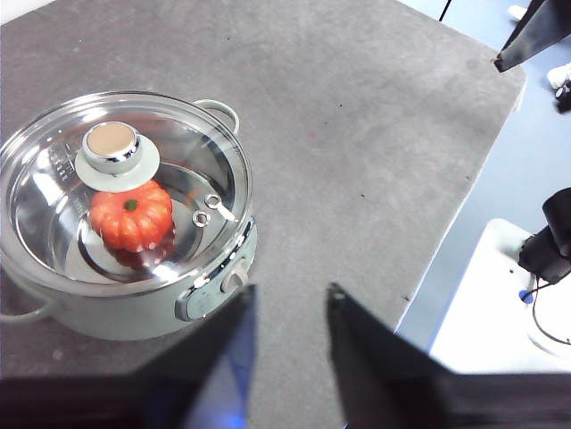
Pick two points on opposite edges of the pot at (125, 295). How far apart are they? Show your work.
Physical size ≈ 26.9 cm
Edge pixels: (128, 91), (128, 340)
Size in the image = 340 − 91 = 249 px
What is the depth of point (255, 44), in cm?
74.8
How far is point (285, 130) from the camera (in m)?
0.645
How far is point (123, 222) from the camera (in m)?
0.409
